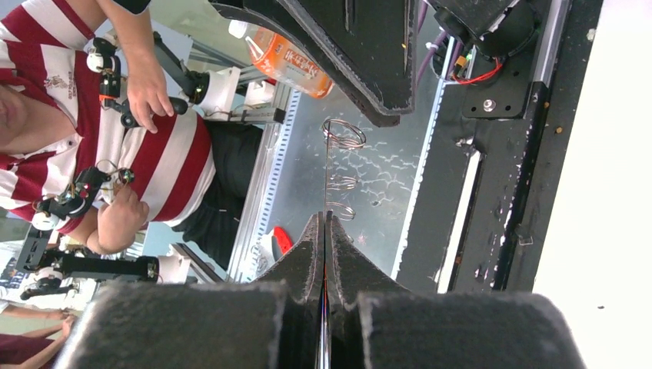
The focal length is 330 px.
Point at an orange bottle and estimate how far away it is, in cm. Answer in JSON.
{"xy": [279, 59], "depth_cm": 53.8}
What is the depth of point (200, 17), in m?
1.896
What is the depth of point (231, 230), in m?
0.938
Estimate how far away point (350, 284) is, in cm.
7.5
